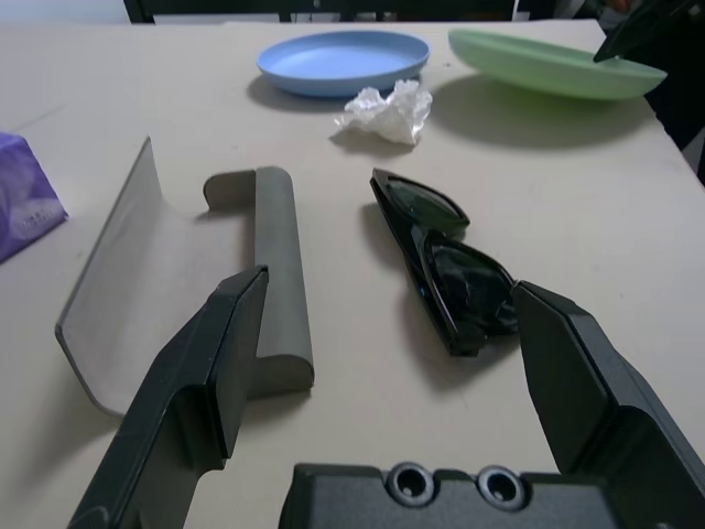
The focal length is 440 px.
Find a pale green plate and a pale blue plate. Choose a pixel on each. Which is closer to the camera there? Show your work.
Pale green plate: pixel (534, 65), depth: about 36.1 cm
Pale blue plate: pixel (324, 65), depth: about 51.2 cm
Depths: 36.1 < 51.2
Closer: pale green plate
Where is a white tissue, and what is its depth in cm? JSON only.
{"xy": [398, 116], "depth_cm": 33.7}
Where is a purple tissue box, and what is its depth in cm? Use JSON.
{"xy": [30, 206], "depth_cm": 27.0}
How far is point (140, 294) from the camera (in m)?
0.224
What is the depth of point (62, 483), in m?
0.163
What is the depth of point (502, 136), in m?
0.363
